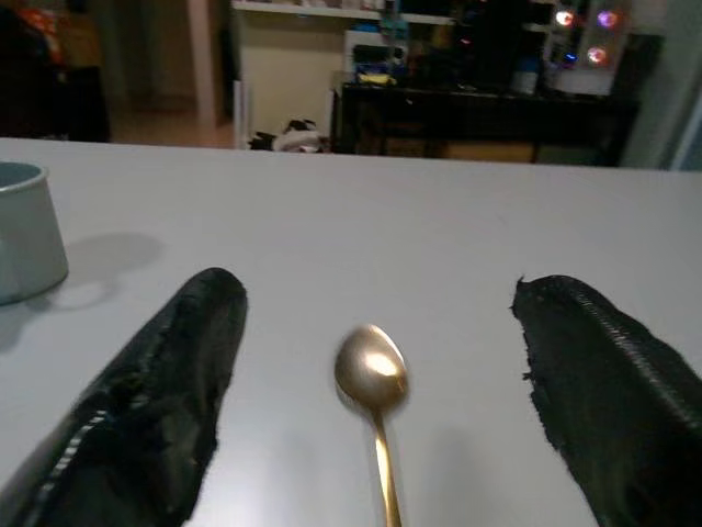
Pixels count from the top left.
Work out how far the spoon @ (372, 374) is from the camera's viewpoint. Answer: 22.5 centimetres
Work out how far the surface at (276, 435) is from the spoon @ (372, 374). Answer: 5.4 centimetres
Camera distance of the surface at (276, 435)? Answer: 20.6 centimetres
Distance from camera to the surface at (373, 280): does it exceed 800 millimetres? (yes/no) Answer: No
